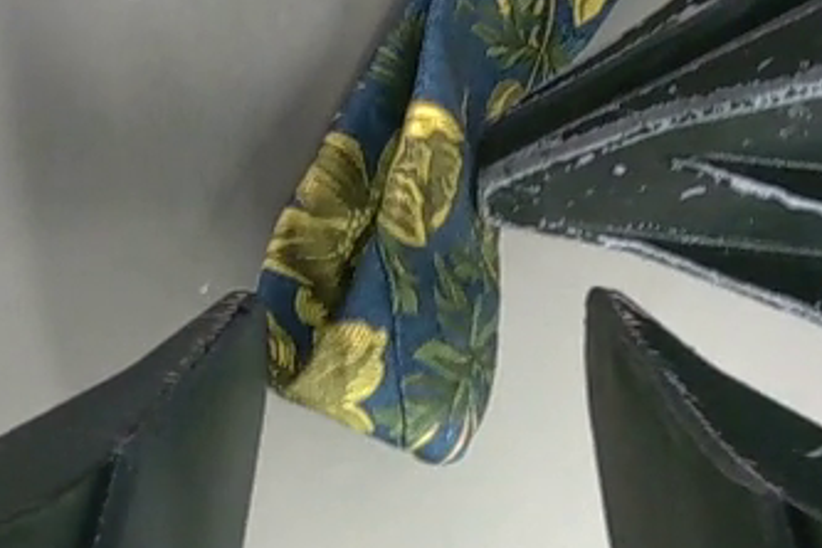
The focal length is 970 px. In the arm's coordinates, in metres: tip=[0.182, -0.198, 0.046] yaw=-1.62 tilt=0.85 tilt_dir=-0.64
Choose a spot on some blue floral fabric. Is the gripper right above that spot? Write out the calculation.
Blue floral fabric: at (381, 272)
Spot straight below the gripper: (402, 302)
Gap right in the picture ≈ -0.002 m
Gap up in the picture ≈ 0.004 m
Picture right, in the arm's axes = (cos(yaw), sin(yaw)) = (cos(-1.62), sin(-1.62)) = (-0.049, -0.999)
Picture up, in the arm's axes = (-sin(yaw), cos(yaw)) = (0.999, -0.049)
Move = gap right × picture right + gap up × picture up = -0.002 × (-0.049, -0.999) + 0.004 × (0.999, -0.049) = (0.004, 0.002) m
New position = tip + move = (0.182, -0.198) + (0.004, 0.002) = (0.186, -0.196) m
Distance to move = √(0.004² + 0.002²) = 0.004 m
Lined up (within 0.02 m)? 0.004 < 0.02, so yes
